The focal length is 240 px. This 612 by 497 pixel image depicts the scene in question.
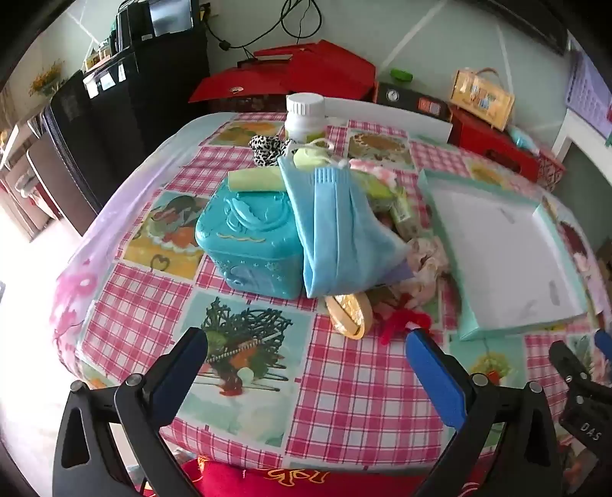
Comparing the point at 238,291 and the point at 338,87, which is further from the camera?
the point at 338,87

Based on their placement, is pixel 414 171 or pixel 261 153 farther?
pixel 414 171

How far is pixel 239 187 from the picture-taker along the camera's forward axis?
0.15 meters

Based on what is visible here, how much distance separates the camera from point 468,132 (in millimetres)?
421

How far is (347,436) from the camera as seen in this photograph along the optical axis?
0.13 m

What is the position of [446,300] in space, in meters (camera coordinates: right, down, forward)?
(0.140, 0.038, 0.201)

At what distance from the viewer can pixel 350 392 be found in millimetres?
157

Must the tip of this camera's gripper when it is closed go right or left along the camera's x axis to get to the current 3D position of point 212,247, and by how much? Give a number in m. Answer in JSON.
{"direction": "left", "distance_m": 0.059}

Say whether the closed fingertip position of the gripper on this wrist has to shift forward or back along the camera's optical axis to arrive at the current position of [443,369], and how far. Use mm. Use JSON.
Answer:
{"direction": "back", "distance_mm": 61}

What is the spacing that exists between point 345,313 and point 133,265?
9.31 inches

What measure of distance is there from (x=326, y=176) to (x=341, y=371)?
14.1 cm

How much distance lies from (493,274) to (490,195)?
0.16 meters

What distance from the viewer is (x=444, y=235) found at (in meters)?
0.21

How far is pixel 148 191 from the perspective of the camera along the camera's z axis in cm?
28.4

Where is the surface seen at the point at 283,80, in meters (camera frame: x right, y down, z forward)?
(-0.052, -0.434, 0.434)

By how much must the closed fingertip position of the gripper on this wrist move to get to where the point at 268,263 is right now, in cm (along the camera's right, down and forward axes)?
(-2.2, -3.4, 1.2)

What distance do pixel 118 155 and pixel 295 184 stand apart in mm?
868

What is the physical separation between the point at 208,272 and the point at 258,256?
0.11 metres

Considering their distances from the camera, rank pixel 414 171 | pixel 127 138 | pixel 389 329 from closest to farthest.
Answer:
pixel 389 329, pixel 414 171, pixel 127 138

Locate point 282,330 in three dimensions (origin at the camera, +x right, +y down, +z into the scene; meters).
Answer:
(-0.019, 0.057, 0.190)

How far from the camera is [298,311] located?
0.20m

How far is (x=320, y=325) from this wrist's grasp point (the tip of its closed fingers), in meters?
0.07

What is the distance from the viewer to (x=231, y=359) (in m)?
0.17

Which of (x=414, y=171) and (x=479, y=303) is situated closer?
(x=479, y=303)

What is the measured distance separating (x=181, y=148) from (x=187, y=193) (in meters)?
0.16

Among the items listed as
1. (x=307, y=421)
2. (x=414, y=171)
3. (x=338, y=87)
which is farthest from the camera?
(x=338, y=87)

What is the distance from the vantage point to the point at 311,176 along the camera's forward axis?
137 mm
